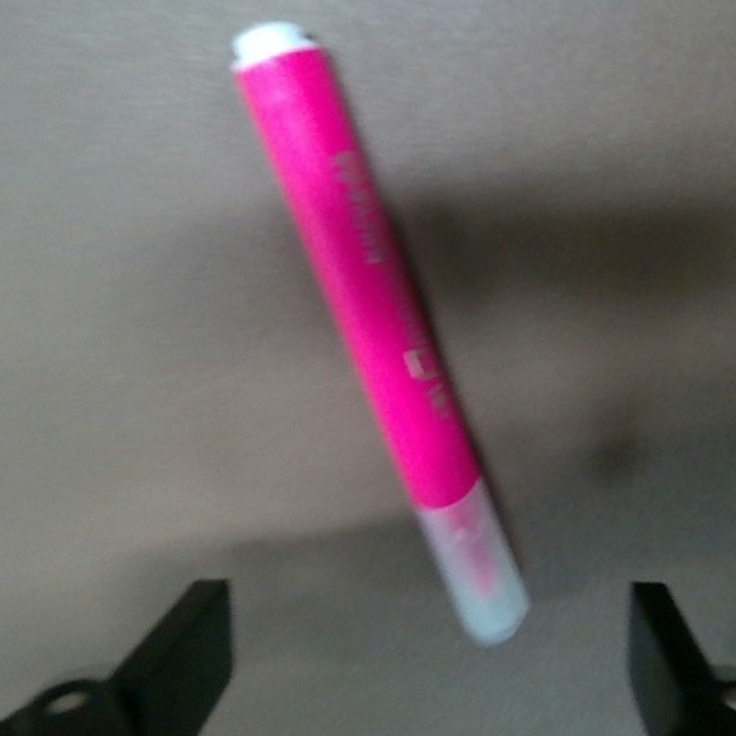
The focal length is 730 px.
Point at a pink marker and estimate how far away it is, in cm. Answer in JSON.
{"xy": [372, 305], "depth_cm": 14.0}
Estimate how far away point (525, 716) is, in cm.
17.9
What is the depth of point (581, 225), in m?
0.146
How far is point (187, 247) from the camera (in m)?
0.145
